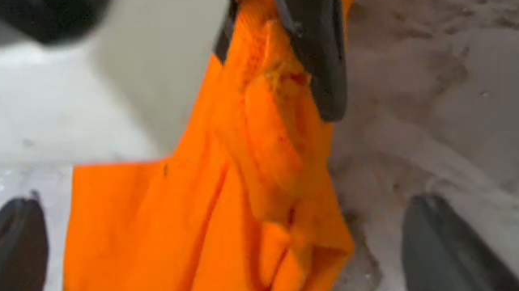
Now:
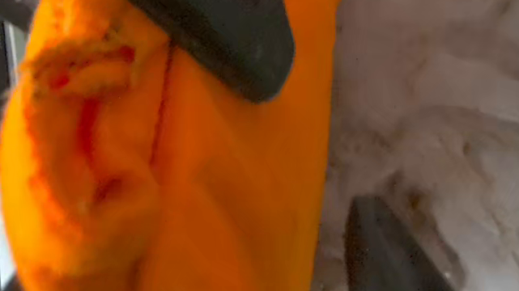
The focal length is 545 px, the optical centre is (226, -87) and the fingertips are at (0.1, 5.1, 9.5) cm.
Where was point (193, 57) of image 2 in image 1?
[310, 87]
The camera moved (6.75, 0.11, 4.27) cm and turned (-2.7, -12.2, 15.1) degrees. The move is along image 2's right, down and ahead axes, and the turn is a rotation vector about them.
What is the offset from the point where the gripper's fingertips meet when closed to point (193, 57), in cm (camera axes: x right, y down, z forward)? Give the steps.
Same point in image 1: (310, 87)
Lens distortion: small
With the camera's turn undone = (310, 87) rotated by (2.7, 12.2, -15.1) degrees = (474, 25)
Parallax in x = 474 - 193 = 281 px
Pixels from centre = 474 - 226 = 248 px
Depth = (focal length * move right - pixels from centre * move ahead) / parallax = (545 * 6.75 - 248 * 4.27) / 281 = (3678.75 - 1058.96) / 281 = 2619.79 / 281 = 9.3 cm
Right of the camera: about -0.6 cm
Down from the camera: about 2.3 cm
Offset = (right, down, depth) - fingertips = (-0.6, 2.3, 9.3) - (0.1, 5.1, 9.5) = (-0.7, -2.8, -0.2) cm
Between the fingers? no
